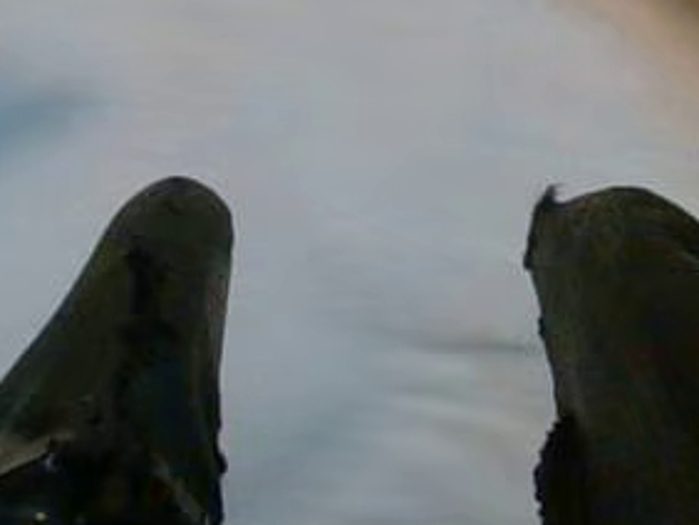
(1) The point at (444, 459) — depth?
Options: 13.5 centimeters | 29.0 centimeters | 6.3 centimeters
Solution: 29.0 centimeters
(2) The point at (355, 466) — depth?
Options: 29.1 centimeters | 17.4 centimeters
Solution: 29.1 centimeters
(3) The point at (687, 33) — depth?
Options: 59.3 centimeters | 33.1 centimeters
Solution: 33.1 centimeters
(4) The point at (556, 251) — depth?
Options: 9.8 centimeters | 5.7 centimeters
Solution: 9.8 centimeters
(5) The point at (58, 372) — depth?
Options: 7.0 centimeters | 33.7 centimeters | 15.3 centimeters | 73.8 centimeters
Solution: 7.0 centimeters
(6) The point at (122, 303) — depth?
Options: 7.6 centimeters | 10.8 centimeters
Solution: 7.6 centimeters
